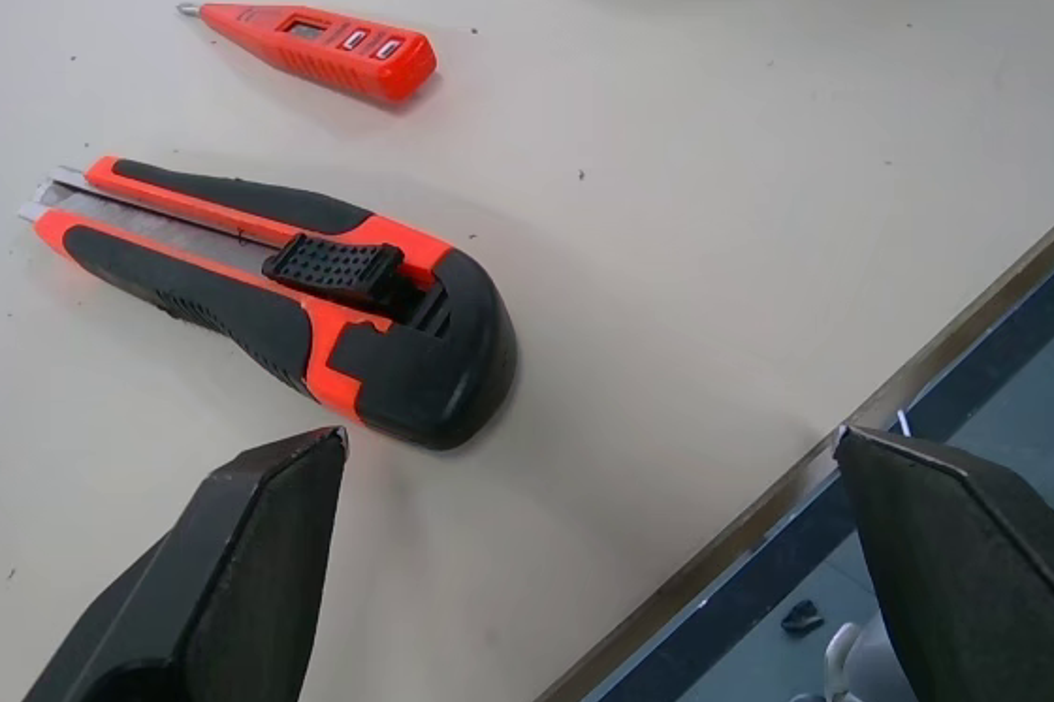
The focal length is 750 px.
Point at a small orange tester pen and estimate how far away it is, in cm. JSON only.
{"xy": [358, 55], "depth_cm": 17.8}
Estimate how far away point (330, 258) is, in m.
0.136
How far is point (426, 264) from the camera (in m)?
0.132
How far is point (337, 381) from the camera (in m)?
0.124
